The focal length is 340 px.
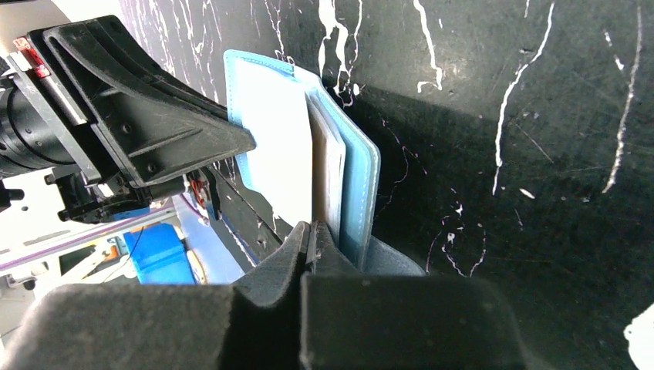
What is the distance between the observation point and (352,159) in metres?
0.124

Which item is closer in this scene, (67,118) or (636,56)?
(636,56)

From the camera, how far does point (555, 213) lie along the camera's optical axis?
0.095 metres

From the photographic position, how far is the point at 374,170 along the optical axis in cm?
11.8

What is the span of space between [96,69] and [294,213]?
137mm

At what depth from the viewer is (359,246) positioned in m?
0.130

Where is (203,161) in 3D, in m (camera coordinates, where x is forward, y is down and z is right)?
(0.224, -0.018, -0.084)

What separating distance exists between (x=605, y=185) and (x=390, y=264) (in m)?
0.078

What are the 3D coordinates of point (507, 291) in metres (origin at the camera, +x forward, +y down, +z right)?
(0.116, 0.036, 0.063)

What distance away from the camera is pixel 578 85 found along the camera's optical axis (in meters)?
0.081

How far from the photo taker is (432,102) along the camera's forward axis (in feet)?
0.382

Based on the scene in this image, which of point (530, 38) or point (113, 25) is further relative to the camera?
point (113, 25)

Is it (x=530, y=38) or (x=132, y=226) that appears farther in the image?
(x=132, y=226)

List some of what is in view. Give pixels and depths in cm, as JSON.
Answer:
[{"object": "holder", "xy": [364, 193], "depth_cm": 12.1}, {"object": "card", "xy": [328, 166], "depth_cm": 13.7}]

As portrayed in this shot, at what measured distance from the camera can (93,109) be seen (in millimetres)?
193

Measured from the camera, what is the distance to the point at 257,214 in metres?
0.320

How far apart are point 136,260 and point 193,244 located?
0.491 feet

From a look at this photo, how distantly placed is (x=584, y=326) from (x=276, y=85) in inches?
6.20
